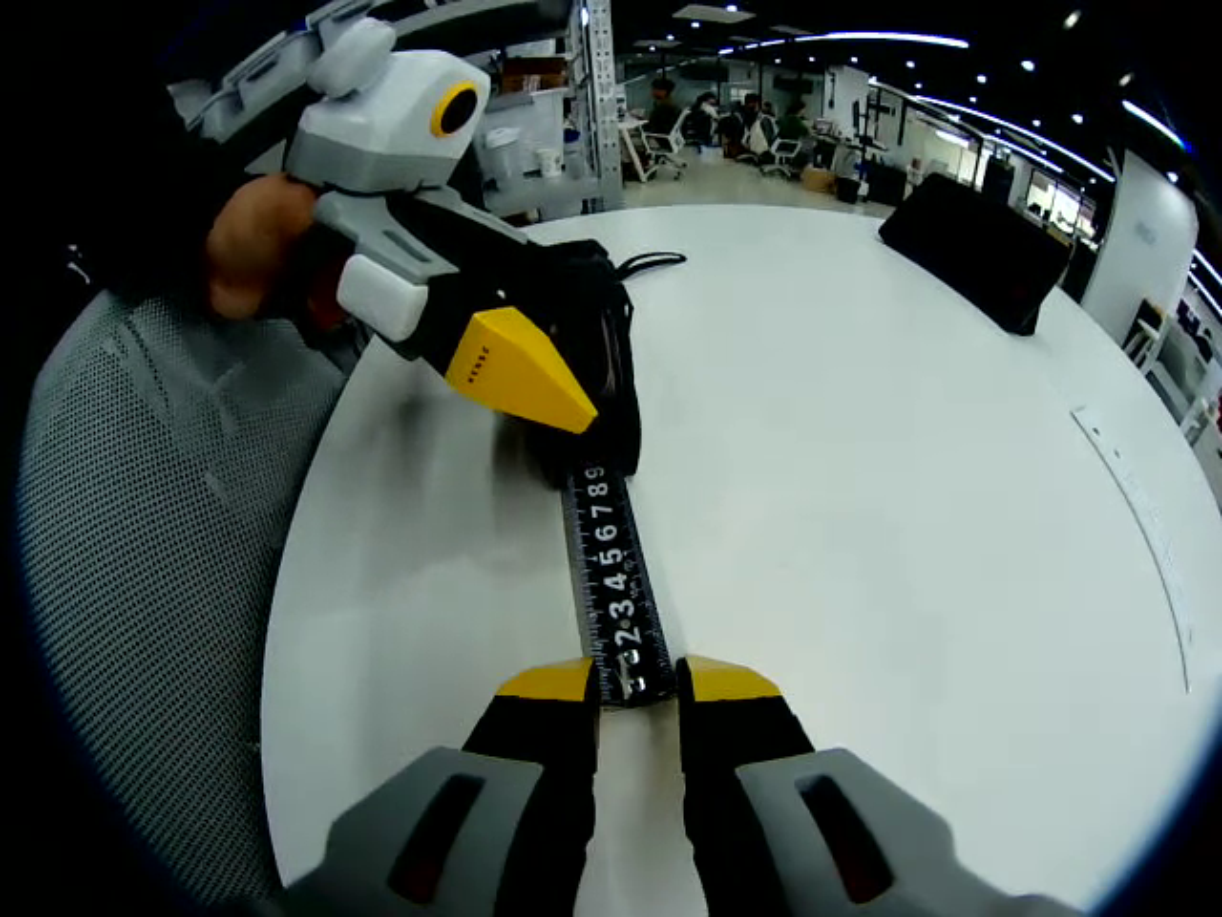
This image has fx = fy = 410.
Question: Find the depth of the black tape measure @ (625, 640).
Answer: approx. 11.6 cm

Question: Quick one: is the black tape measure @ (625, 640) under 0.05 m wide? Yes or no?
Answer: yes

